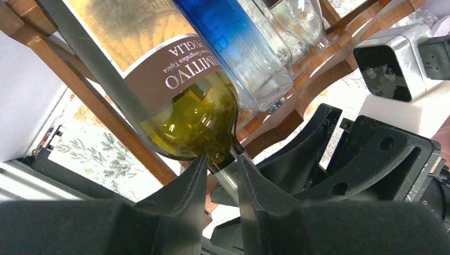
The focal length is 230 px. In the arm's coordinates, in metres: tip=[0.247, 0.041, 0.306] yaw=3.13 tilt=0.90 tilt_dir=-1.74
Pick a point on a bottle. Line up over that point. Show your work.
Bottle: at (133, 39)
Going straight down, the gripper lands at: (222, 158)
Error right in the image ~ -0.053 m
Error up in the image ~ 0.068 m
Image right, in the arm's axes = (cos(yaw), sin(yaw)) = (cos(3.13), sin(3.13)) = (-1.000, 0.012)
Image up, in the arm's axes = (-sin(yaw), cos(yaw)) = (-0.012, -1.000)
Move = error right * image right + error up * image up = -0.053 * (-1.000, 0.012) + 0.068 * (-0.012, -1.000) = (0.052, -0.069) m
Goal = tip + move = (0.247, 0.041) + (0.052, -0.069) = (0.299, -0.028) m
Length of the move = sqrt(0.052**2 + (-0.069)**2) = 0.086 m
Already lined up (within 0.02 m)? 0.086 >= 0.02, so no
